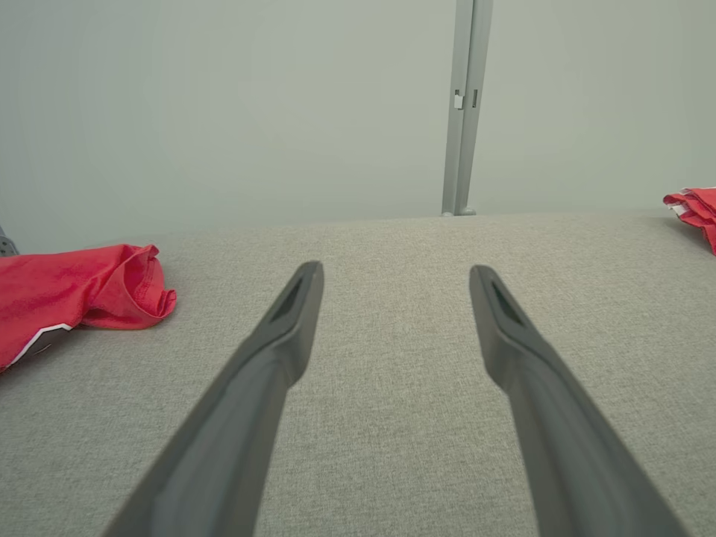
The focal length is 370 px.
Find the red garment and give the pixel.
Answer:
(15, 306)

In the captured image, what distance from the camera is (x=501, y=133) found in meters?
0.739

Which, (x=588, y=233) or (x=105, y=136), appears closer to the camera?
(x=588, y=233)

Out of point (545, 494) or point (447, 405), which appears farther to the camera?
point (447, 405)

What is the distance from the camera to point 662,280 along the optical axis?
0.336 meters

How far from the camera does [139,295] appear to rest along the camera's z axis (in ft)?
1.021

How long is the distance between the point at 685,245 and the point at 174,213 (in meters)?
0.857

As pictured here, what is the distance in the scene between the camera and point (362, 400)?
0.242 m

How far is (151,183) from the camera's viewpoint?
74.0cm

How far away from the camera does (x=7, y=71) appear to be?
0.619 meters

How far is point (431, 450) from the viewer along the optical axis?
21.4 centimetres

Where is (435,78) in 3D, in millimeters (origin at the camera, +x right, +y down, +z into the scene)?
(144, -358, 667)

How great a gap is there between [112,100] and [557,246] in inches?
30.03

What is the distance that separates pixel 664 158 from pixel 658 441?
0.865 m

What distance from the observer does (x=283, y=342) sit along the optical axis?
80 millimetres

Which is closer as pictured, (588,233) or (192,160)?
(588,233)

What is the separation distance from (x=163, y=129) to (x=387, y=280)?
1.905ft

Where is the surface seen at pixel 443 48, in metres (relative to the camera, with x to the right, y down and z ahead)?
(0.154, -0.402, 0.641)
